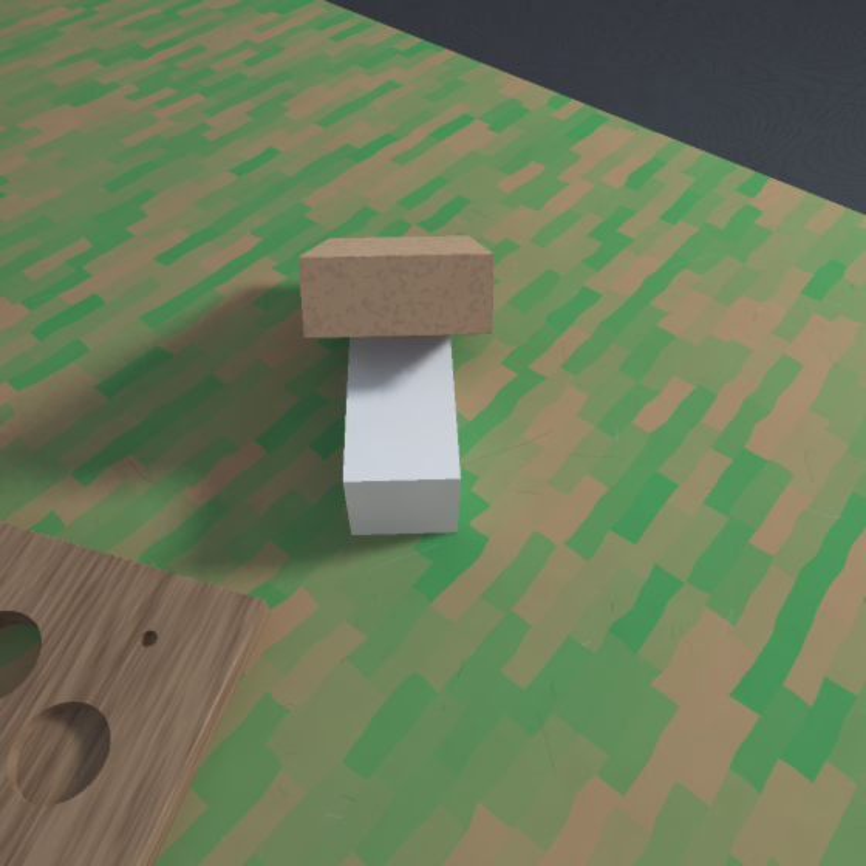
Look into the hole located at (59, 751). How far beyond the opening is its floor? 0.3 inches
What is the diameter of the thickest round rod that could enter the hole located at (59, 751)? 1.3 inches
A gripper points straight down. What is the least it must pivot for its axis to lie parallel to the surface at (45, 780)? 90 deg
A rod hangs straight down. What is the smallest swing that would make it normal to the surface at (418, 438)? 0 deg
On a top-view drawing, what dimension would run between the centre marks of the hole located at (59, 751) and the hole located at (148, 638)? 1.7 inches
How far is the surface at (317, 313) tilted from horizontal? 56 deg
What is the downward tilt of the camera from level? 52 deg
